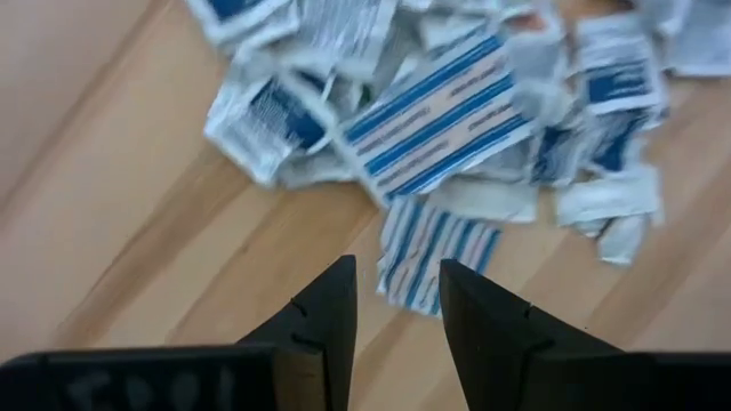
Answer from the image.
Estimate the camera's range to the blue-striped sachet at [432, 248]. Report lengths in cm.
21.3 cm
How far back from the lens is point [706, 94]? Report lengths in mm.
228 mm
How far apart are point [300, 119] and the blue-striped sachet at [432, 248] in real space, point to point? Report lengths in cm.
10.1 cm
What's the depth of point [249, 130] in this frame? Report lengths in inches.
7.3 in
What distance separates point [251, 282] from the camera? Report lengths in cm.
20.2 cm
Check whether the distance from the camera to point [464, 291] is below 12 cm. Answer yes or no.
yes
